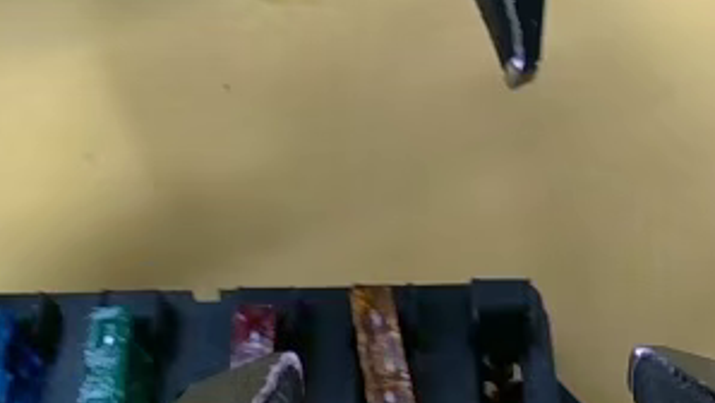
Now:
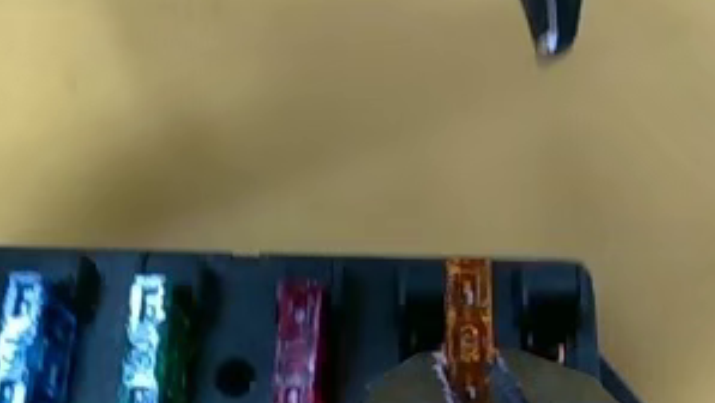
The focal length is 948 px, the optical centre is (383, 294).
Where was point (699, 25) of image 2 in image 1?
[693, 82]
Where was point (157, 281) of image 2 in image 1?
[115, 312]
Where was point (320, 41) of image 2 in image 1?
[317, 114]
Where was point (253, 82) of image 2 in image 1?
[251, 153]
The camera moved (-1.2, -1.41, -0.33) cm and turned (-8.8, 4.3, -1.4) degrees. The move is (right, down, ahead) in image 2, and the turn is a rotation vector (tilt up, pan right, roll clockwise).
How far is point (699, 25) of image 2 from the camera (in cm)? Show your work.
Match in image 1: (693, 82)
Lens distortion: small
Without the rotation = (693, 82) rotated by (8.8, -4.3, 1.4) degrees = (635, -64)
Parallax in y = -64 - 25 = -89 px
Pixels from centre = -64 - 294 = -358 px
Depth = (focal length * move down - pixels from centre * move ahead) / parallax = (948 * (-1.41) - (-358) * (-0.33)) / (-89) = (-1336.68 - 118.14) / (-89) = -1454.82 / (-89) = 16.3 cm
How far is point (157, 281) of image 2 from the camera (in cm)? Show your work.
Match in image 1: (115, 312)
Lens distortion: small
Without the rotation = (115, 312) rotated by (8.8, -4.3, 1.4) degrees = (35, 156)
Parallax in y = 156 - 281 = -125 px
Pixels from centre = 156 - 294 = -138 px
Depth = (focal length * move down - pixels from centre * move ahead) / parallax = (948 * (-1.41) - (-138) * (-0.33)) / (-125) = (-1336.68 - 45.54) / (-125) = -1382.22 / (-125) = 11.1 cm
